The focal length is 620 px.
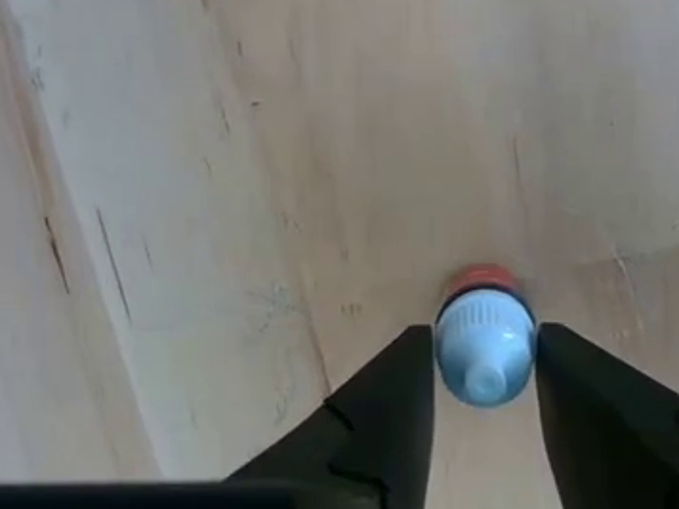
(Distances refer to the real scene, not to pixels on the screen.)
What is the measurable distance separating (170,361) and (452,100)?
0.086 meters

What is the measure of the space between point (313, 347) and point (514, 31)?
3.15 inches

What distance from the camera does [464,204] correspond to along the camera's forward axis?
0.130 meters

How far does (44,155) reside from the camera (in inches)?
5.82

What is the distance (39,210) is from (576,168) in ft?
0.389

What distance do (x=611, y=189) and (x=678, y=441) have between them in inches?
2.87

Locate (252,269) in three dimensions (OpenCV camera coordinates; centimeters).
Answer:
(-1.8, 0.3, 14.2)

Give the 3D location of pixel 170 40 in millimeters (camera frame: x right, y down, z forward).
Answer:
(-35, -45, 138)

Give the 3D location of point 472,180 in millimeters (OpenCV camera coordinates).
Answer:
(28, -16, 129)

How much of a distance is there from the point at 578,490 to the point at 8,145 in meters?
0.137

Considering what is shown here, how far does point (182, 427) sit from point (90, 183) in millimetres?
59

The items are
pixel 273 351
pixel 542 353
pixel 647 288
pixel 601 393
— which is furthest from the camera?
pixel 273 351

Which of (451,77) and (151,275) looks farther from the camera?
(151,275)

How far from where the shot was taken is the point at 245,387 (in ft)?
0.482

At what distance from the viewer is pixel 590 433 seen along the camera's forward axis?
77 millimetres

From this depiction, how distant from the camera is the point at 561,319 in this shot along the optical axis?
0.129m

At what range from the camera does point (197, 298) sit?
5.74 inches

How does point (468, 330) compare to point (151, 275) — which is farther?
point (151, 275)

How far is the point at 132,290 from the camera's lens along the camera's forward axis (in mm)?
149

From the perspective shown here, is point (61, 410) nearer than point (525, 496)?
No

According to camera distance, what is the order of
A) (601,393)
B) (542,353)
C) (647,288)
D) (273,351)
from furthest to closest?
(273,351)
(647,288)
(542,353)
(601,393)

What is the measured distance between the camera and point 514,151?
0.126m

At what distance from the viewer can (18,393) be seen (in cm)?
15.9
